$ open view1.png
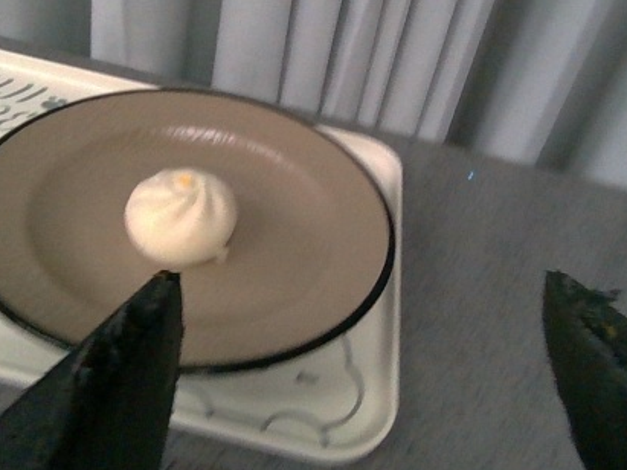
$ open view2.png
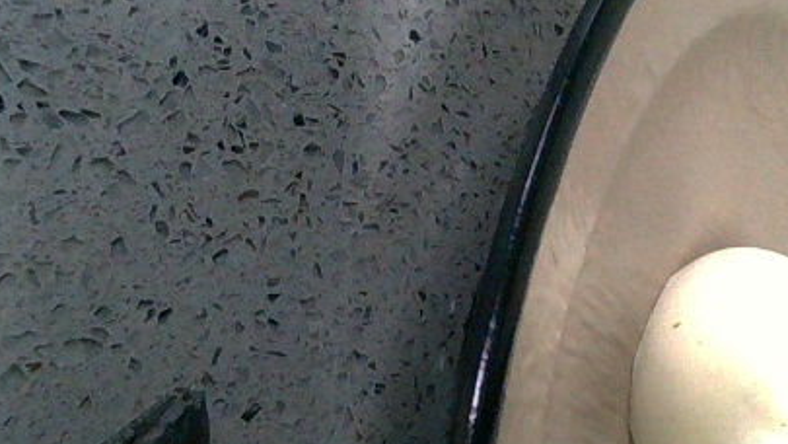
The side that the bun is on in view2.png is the right.
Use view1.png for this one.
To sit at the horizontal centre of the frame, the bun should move right.
